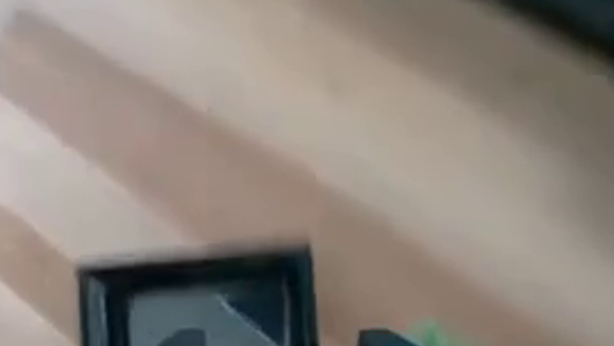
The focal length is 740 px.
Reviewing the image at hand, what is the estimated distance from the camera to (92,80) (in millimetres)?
217

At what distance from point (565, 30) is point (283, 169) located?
0.267 feet

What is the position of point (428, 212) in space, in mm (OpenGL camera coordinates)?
(31, -11, -198)

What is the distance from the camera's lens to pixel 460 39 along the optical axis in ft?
0.678

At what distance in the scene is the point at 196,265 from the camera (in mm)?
190

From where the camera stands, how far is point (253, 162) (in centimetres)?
20.6

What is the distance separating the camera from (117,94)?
0.705 ft

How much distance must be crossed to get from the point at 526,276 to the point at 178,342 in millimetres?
119

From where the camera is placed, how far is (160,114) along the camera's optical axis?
0.696 feet

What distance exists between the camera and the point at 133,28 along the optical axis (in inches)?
8.61

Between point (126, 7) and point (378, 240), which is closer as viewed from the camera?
point (378, 240)

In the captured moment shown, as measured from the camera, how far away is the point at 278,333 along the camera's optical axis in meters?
0.184

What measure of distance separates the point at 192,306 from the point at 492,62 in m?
0.102

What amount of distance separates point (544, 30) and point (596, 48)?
0.54 inches

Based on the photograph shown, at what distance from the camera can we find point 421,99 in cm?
20.5

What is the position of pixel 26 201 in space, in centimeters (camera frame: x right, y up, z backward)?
(-8.4, -0.8, -21.1)

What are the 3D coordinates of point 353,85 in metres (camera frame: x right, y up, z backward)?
(0.012, 0.024, -0.207)

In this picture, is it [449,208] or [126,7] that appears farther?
[126,7]

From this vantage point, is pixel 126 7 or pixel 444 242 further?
pixel 126 7

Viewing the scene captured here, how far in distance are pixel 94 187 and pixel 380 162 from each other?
82 millimetres

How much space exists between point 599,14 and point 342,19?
2.55 inches
